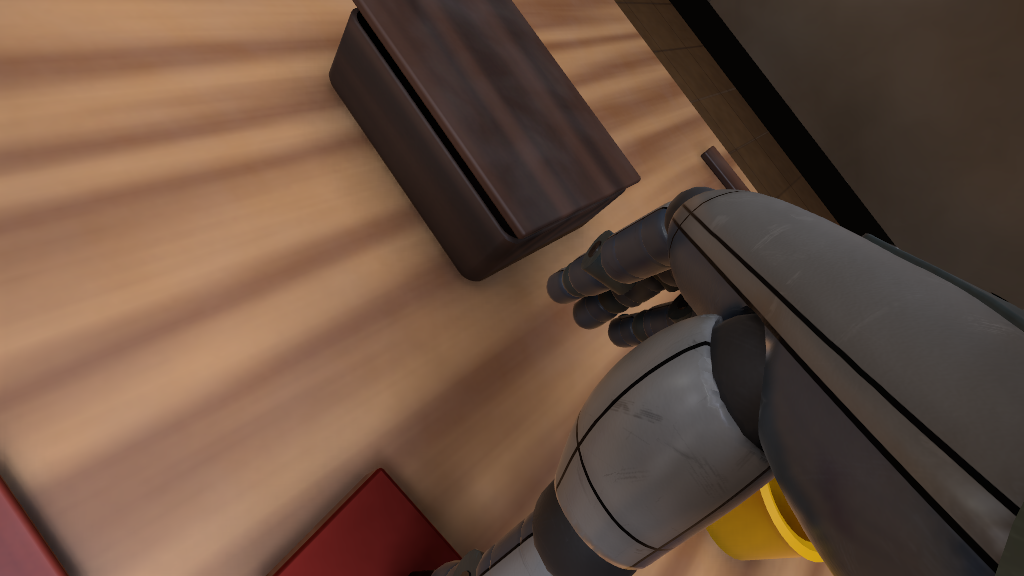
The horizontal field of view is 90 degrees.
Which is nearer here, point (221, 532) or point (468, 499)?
point (221, 532)

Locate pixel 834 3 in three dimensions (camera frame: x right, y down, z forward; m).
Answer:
(1.955, -1.724, 3.094)

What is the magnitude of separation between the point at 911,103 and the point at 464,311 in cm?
381.9

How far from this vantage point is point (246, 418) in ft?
0.682

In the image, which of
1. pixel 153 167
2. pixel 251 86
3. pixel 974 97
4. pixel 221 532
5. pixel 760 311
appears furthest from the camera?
pixel 974 97

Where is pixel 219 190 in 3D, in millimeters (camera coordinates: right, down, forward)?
(-140, -47, 244)

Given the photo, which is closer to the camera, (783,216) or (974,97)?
(783,216)

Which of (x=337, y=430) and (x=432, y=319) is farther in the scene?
(x=432, y=319)

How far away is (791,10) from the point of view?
10.630 feet

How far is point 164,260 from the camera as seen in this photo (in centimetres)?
21.7

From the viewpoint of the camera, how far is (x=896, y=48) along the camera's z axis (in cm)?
299.2

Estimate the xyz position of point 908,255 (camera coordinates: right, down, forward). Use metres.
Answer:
(0.062, -0.005, 0.079)

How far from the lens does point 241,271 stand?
9.17 inches

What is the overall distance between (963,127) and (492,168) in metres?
3.832

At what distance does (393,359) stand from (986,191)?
3.967 meters

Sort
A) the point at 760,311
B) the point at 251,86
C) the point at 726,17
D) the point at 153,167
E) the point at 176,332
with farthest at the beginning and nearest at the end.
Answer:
the point at 726,17 → the point at 251,86 → the point at 153,167 → the point at 176,332 → the point at 760,311

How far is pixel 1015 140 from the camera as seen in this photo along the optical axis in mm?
2822

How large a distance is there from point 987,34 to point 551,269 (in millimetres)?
3732

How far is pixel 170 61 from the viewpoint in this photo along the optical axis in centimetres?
26.1

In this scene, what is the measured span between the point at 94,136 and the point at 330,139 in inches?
4.21

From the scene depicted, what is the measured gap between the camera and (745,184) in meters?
0.588

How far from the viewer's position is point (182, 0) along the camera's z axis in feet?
0.922
